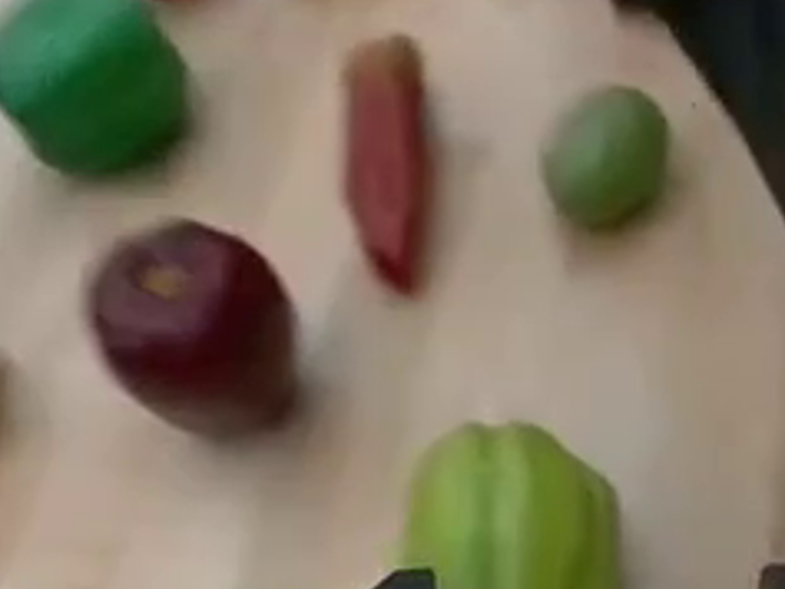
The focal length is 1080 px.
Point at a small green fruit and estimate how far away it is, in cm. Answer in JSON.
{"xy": [604, 153], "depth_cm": 42.5}
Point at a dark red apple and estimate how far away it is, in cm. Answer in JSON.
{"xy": [187, 296], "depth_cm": 36.6}
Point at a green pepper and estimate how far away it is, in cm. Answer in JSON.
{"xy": [508, 534], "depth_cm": 32.9}
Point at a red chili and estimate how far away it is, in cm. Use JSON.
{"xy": [385, 67], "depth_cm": 47.3}
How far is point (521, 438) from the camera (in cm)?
35.2
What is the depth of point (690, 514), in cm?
38.4
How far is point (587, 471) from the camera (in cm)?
35.2
